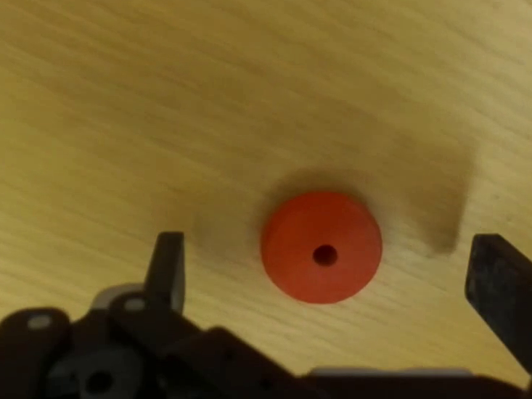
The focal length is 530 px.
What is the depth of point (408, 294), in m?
0.178
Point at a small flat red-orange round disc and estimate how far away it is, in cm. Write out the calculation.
Location: (321, 233)
Edges: (260, 247), (382, 247)
Span in pixels = 382 − 260 = 122 px
Physical span ≈ 3.7 cm
Distance = focal length × physical span ÷ span in pixels = 530 × 3.7 ÷ 122 = 16.1 cm
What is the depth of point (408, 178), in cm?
16.2
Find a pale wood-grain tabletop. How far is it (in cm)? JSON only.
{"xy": [109, 24], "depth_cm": 14.4}
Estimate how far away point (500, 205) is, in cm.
16.5
